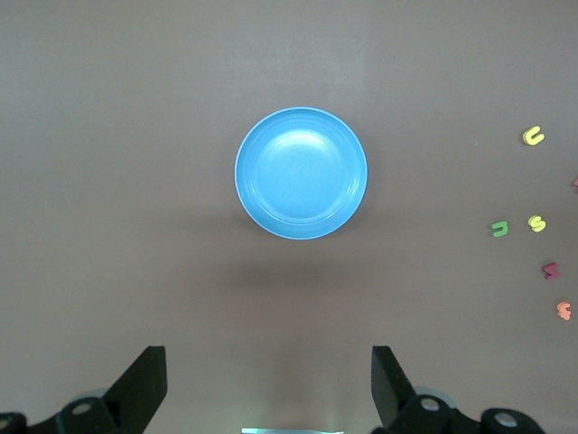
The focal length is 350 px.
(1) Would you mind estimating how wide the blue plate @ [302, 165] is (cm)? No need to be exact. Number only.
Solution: 20
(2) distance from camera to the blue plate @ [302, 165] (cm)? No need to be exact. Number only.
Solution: 53
